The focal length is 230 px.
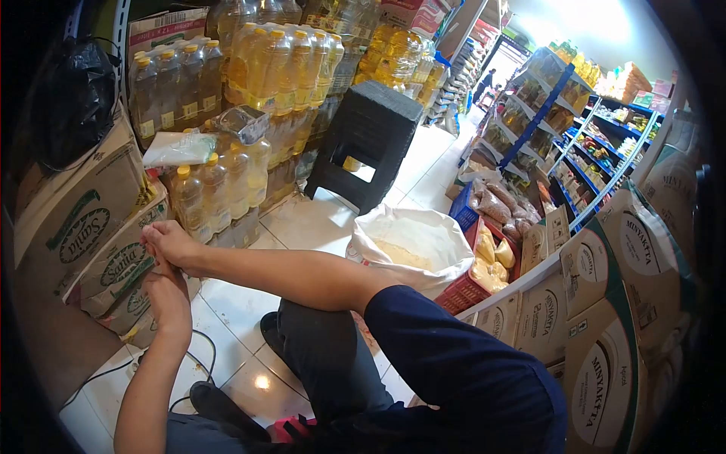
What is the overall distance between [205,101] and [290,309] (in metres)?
0.566

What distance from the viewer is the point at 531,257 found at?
0.847 m

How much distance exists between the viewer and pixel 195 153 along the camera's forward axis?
38.0 cm

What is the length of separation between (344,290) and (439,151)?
80.88 inches

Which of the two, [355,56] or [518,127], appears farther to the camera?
[518,127]

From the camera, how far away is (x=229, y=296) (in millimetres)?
713

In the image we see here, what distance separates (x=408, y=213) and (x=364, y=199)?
1.069ft

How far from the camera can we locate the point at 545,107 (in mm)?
1253

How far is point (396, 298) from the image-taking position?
265 millimetres

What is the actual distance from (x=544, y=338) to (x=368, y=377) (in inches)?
17.81

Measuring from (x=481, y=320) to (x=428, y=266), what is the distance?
0.303 meters

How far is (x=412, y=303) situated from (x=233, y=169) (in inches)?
19.13

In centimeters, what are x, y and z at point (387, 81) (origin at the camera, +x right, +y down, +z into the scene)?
(14.5, -72.2, 99.6)

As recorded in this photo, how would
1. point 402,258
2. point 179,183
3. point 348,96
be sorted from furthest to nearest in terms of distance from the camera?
point 402,258 → point 348,96 → point 179,183

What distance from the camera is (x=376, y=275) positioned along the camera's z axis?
296 millimetres

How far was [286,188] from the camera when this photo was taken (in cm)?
102.6

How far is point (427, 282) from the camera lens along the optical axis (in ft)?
1.655

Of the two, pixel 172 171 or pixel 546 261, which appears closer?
pixel 172 171

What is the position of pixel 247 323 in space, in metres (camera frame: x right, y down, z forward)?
(-0.379, 0.337, 0.676)

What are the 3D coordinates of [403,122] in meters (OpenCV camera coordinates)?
(0.159, -0.359, 0.746)

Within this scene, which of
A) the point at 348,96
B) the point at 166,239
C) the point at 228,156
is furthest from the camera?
the point at 348,96

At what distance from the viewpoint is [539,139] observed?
1.435 meters

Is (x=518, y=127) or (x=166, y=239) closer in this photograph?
(x=166, y=239)
